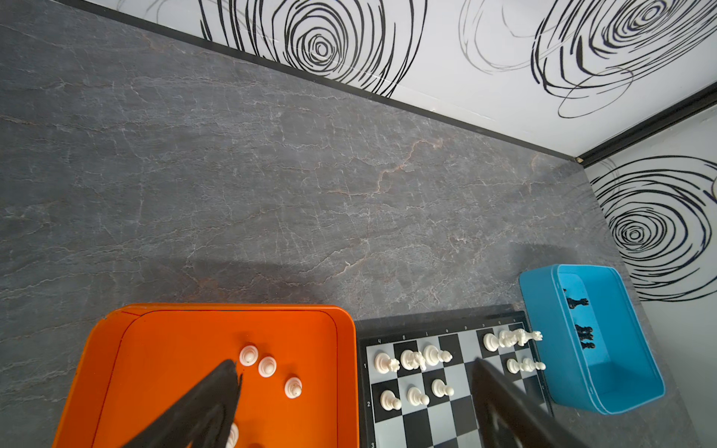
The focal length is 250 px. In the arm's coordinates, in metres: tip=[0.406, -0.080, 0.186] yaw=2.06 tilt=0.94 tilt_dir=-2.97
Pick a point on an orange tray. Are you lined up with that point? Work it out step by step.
Orange tray: at (345, 349)
Where the gripper would land if it went straight down: (282, 356)
Offset right in the image ≈ 0.053 m
Offset up in the image ≈ 0.004 m
Image right, in the arm's axes = (cos(yaw), sin(yaw)) = (cos(2.06), sin(2.06)) = (-0.470, 0.883)
Image up, in the arm's axes = (-sin(yaw), cos(yaw)) = (-0.883, -0.470)
Move = offset right · image right + offset up · image up = 0.053 · (-0.470, 0.883) + 0.004 · (-0.883, -0.470) = (-0.028, 0.045) m
Goal = tip + move = (0.406, -0.080) + (-0.028, 0.045) = (0.378, -0.035) m
Length of the move = √((-0.028)² + 0.045²) = 0.053 m
Lined up (within 0.02 m)? 0.053 ≥ 0.02, so no
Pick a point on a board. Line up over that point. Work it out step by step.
Board: at (427, 426)
Where the gripper would land if it went straight down: (282, 356)
Offset right in the image ≈ 0.151 m
Offset up in the image ≈ -0.065 m
Image right, in the arm's axes = (cos(yaw), sin(yaw)) = (cos(2.06), sin(2.06)) = (-0.470, 0.883)
Image up, in the arm's axes = (-sin(yaw), cos(yaw)) = (-0.883, -0.470)
Move = offset right · image right + offset up · image up = 0.151 · (-0.470, 0.883) + (-0.065) · (-0.883, -0.470) = (-0.014, 0.164) m
Goal = tip + move = (0.406, -0.080) + (-0.014, 0.164) = (0.392, 0.084) m
Length of the move = √((-0.014)² + 0.164²) = 0.165 m
Lined up before the move (within 0.02 m)? 0.165 ≥ 0.02, so no
